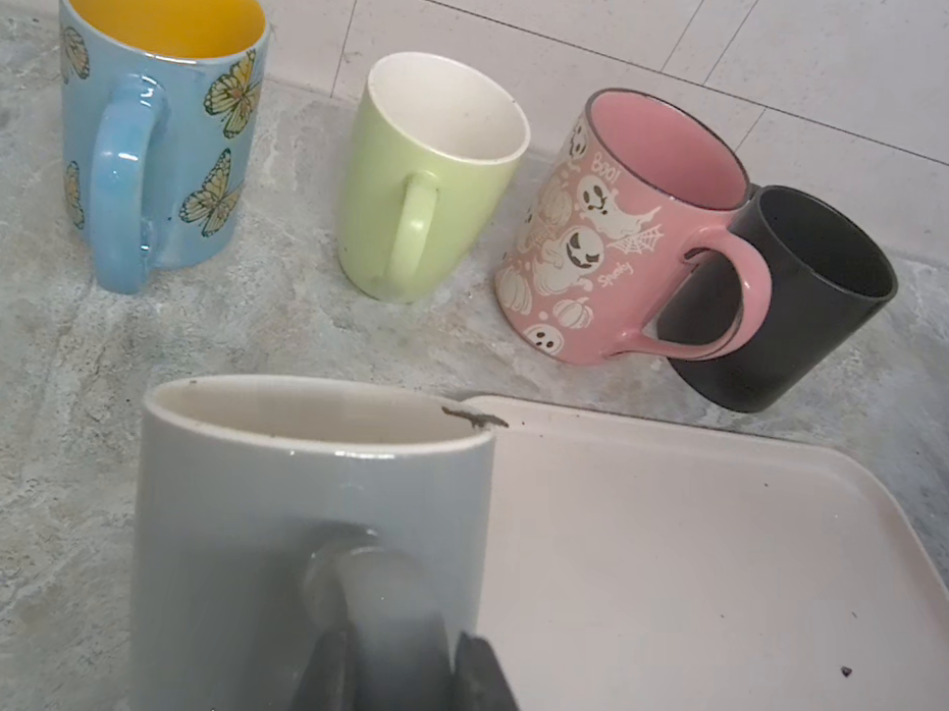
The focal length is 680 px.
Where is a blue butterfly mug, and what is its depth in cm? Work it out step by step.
Position in the image: (133, 73)
Edges: (63, 124), (254, 120)
Size in the image = sqrt((254 - 63)^2 + (124 - 120)^2) = 191 px
True size: about 7.9 cm
Depth = focal length * true size / size in the image = 680 * 7.9 / 191 = 28.1 cm
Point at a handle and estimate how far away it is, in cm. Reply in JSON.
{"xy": [119, 235], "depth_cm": 25.9}
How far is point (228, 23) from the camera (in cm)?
31.9
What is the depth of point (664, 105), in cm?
36.0
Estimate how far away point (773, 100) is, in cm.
54.1
